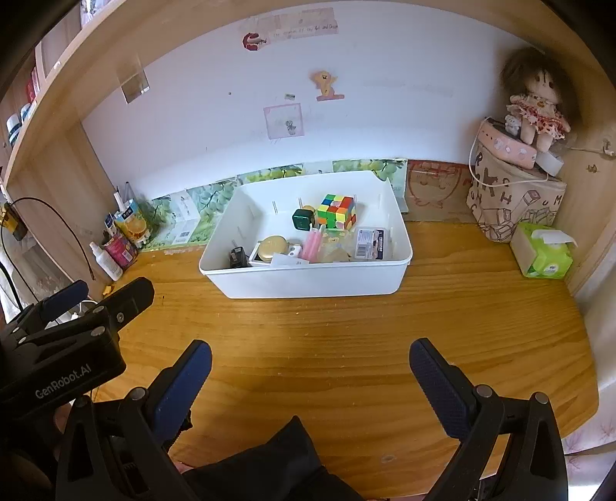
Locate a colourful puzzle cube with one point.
x=337, y=210
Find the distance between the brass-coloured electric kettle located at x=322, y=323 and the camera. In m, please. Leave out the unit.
Brass-coloured electric kettle not found.
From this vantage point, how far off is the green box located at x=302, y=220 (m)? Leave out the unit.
0.454
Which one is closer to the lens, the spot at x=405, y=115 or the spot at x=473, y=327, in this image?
spot at x=473, y=327
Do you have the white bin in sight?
Yes.
